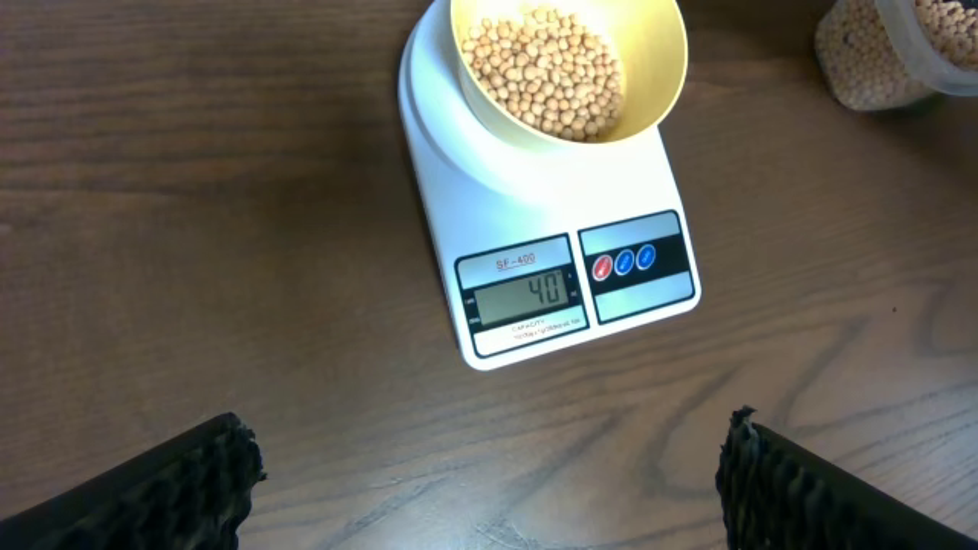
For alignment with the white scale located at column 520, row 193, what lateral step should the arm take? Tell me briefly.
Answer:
0.015 m right, roughly.
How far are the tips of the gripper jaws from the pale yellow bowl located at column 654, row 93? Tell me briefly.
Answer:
0.220 m in a straight line.
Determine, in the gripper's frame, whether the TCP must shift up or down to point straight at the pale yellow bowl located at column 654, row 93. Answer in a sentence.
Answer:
Go up.
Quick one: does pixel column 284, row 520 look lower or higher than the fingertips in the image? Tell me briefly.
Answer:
In the image, pixel column 284, row 520 appears lower than the fingertips.
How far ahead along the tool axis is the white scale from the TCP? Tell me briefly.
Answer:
0.190 m more.
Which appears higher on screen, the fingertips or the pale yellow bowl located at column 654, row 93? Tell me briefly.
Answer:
The pale yellow bowl located at column 654, row 93 is higher in the camera image.
